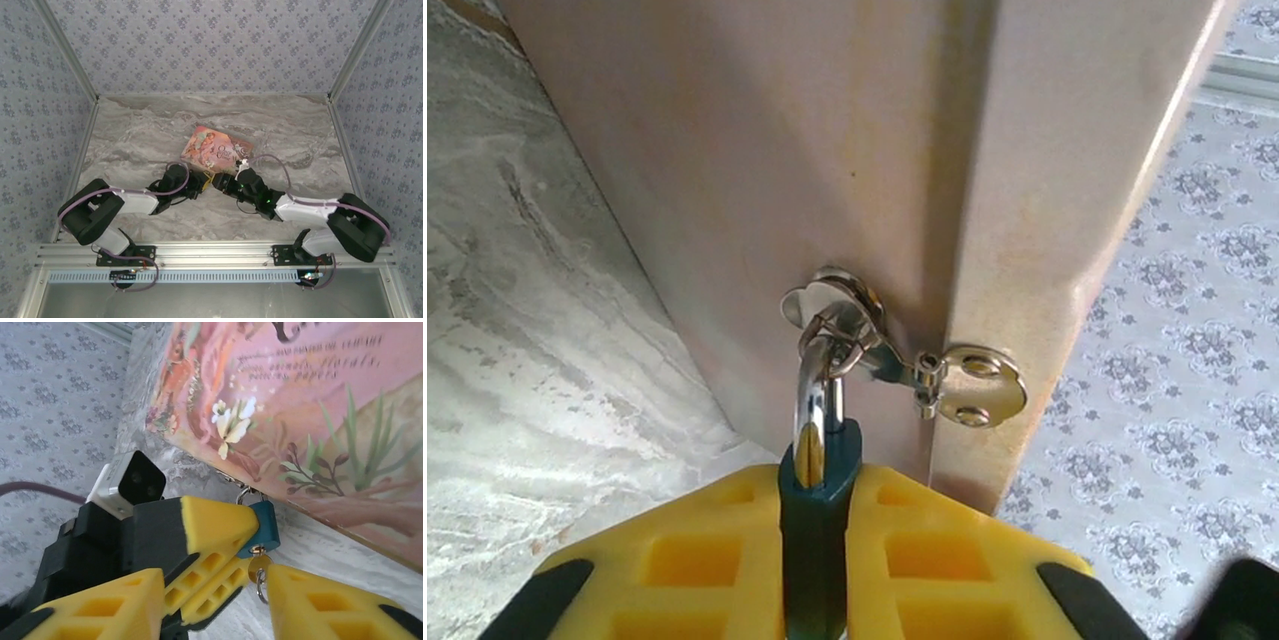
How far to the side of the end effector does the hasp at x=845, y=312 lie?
right by 0.4 cm
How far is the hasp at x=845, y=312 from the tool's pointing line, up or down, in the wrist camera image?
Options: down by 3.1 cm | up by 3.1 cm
up by 3.1 cm
